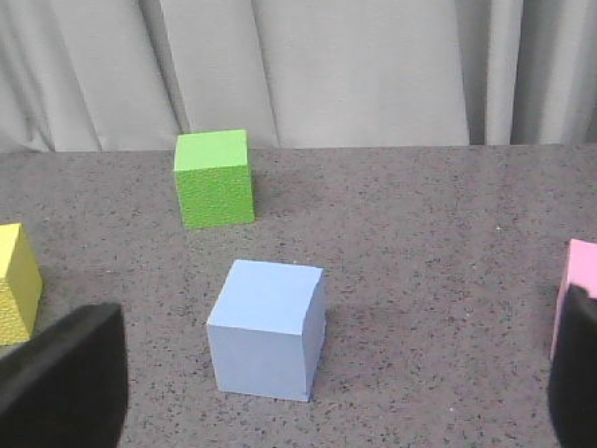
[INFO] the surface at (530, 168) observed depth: 62.0 cm
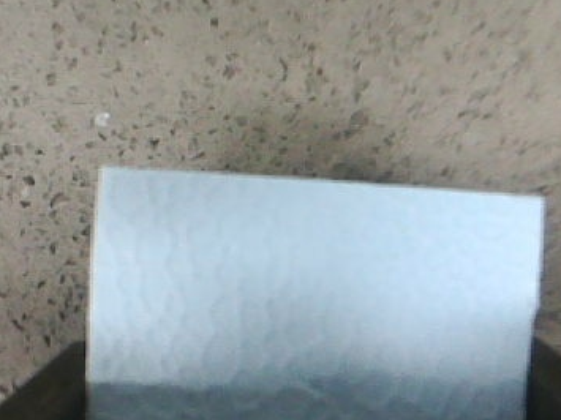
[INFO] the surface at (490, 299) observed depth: 10.0 cm
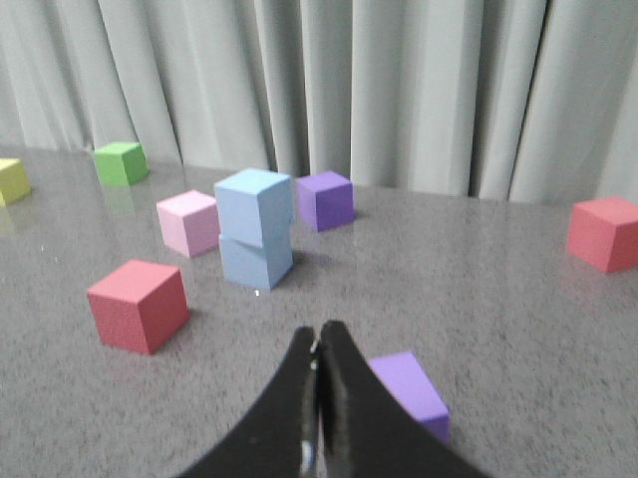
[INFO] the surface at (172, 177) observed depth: 91.2 cm
